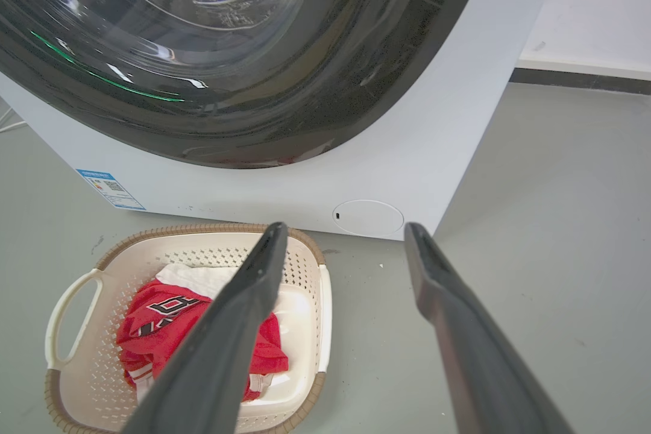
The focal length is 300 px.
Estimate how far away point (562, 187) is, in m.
0.629
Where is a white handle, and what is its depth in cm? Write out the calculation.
Pixel: (56, 363)
Endpoints: (48, 367), (89, 271)
Size in pixels = √((89 - 48)² + (367 - 271)²) = 104 px
Physical size ≈ 11.3 cm
Distance = focal length · physical size / size in pixels = 300 · 11.3 / 104 = 32.6 cm
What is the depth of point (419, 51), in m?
0.211
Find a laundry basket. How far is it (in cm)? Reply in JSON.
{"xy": [88, 392], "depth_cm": 34.0}
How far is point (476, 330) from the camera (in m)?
0.068
